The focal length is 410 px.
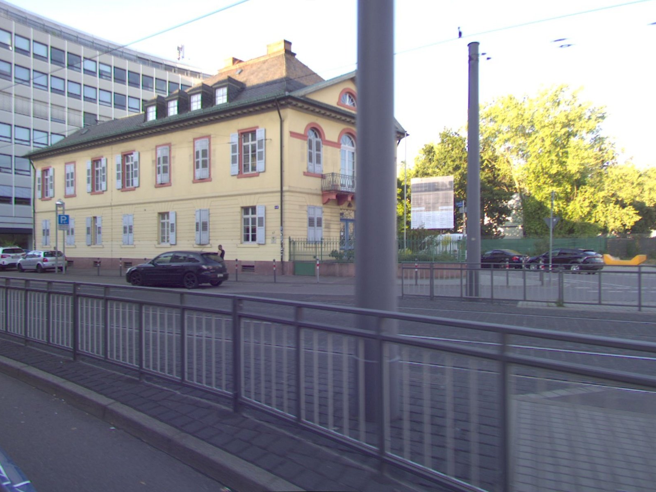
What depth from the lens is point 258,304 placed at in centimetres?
1020

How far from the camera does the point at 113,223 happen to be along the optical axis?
28.0 metres

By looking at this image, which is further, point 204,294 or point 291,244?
point 291,244

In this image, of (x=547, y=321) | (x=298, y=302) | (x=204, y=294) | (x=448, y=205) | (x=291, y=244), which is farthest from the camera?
(x=448, y=205)

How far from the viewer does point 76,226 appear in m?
30.2

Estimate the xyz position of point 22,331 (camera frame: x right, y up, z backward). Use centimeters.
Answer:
(-523, -142, -681)

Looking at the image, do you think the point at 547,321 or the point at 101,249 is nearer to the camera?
the point at 547,321

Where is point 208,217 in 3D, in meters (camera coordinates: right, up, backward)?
(-7.00, 1.61, -23.76)

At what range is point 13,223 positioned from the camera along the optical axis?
140ft

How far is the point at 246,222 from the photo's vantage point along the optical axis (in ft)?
76.3

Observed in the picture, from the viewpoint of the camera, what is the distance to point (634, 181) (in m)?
48.3

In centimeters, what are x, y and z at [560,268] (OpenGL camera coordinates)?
(519, -49, -935)

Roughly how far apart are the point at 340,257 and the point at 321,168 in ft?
18.3

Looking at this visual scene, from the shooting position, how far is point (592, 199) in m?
50.6

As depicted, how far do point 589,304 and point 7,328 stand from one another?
11.8m

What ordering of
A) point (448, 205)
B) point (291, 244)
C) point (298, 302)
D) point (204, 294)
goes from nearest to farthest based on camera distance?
1. point (298, 302)
2. point (204, 294)
3. point (291, 244)
4. point (448, 205)

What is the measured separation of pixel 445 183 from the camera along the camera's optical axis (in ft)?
159

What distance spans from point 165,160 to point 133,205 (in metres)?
4.05

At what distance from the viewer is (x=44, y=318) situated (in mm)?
8280

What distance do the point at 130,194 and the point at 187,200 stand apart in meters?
5.50

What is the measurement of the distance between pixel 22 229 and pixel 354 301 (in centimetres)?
4756

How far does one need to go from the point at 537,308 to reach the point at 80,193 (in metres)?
31.6
